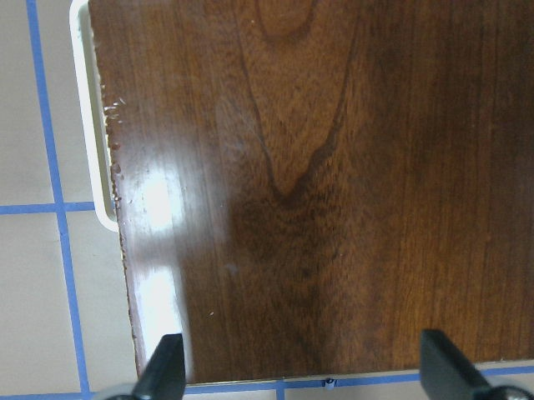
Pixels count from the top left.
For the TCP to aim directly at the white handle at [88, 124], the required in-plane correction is 5.6in to the left and 3.9in up.
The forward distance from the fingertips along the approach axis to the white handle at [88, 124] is 5.0in.
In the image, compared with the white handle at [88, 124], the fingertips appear lower.
